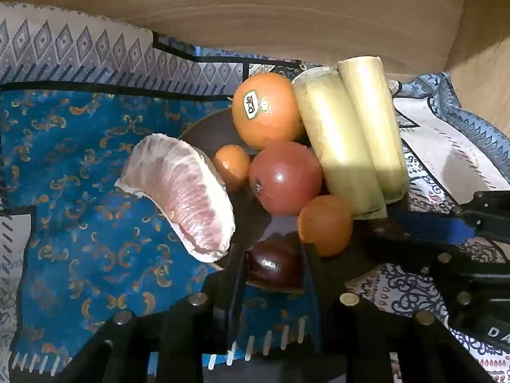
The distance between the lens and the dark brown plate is 0.214 m.
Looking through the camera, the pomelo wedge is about 0.135 m away.
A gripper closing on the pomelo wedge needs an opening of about 0.042 m.
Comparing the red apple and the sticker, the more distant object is the sticker.
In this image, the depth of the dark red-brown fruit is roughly 0.120 m.
